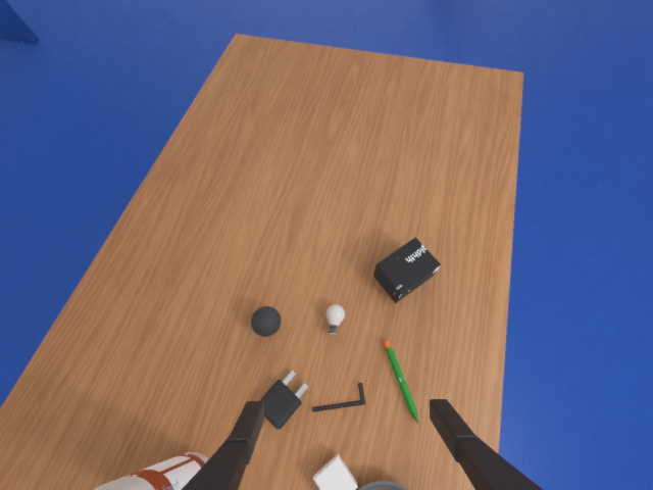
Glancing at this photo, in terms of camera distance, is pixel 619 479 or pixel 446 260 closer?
pixel 446 260

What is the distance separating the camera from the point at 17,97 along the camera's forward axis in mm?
1993

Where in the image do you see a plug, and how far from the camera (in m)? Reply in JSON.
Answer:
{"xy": [282, 401], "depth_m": 0.389}

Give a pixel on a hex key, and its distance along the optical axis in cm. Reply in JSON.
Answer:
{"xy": [345, 403], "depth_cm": 39.3}

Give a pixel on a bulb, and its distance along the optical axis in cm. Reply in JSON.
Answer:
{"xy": [335, 317], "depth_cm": 41.9}

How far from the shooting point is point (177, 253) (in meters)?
0.498

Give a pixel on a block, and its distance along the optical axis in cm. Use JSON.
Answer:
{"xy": [335, 476], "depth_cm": 34.8}

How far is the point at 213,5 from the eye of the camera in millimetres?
2284

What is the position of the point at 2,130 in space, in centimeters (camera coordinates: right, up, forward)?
(-190.8, 67.6, 187.9)

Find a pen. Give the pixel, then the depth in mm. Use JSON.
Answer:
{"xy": [401, 380], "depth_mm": 396}

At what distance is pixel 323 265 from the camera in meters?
0.475

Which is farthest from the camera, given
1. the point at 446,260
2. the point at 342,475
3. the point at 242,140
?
the point at 242,140

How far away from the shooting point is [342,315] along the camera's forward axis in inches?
16.64

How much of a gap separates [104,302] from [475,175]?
24.05 inches

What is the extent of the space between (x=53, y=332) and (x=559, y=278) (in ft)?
5.279

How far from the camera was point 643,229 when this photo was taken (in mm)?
1390

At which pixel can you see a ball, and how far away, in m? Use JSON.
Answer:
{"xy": [265, 321], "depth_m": 0.407}

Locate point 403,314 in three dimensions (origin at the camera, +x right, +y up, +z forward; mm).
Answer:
(106, -96, 438)

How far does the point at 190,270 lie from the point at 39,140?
81.38 inches

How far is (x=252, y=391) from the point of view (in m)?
0.409

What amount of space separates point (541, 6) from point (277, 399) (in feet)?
9.222

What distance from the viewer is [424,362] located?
41.1 centimetres

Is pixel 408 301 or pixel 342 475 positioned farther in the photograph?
pixel 408 301
